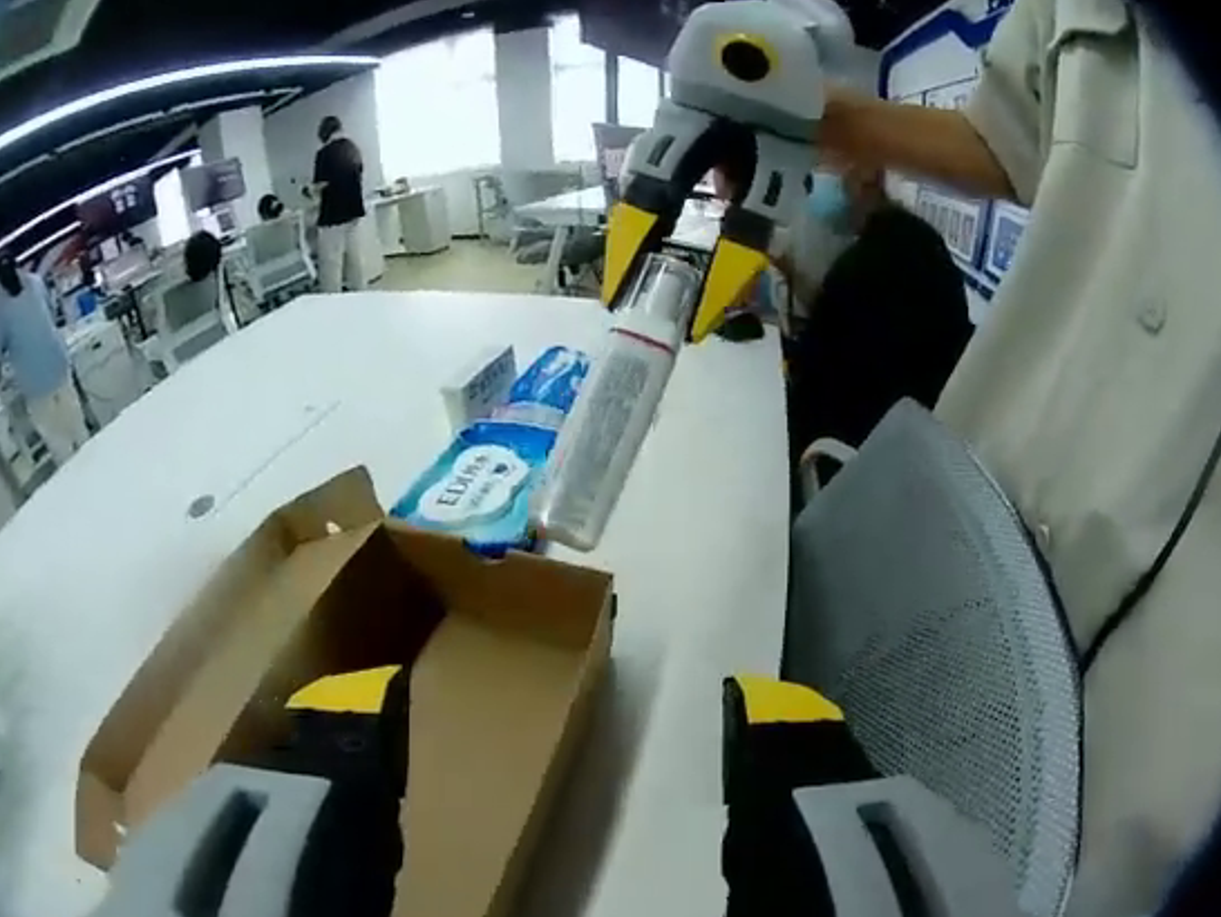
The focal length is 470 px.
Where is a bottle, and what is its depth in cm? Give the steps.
Location: (602, 426)
Edges: (582, 387), (652, 418)
Apparent size = √((652 − 582)² + (418 − 387)²) = 77 px
Actual size ≈ 2.8 cm
Distance from the camera = focal length × actual size / apparent size = 470 × 2.8 / 77 = 17.1 cm
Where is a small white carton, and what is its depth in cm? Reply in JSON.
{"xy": [479, 388], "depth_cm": 50.7}
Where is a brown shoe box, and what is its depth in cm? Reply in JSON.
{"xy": [392, 651], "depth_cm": 29.4}
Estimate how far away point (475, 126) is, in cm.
387.2
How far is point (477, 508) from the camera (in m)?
0.363
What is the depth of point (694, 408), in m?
0.546
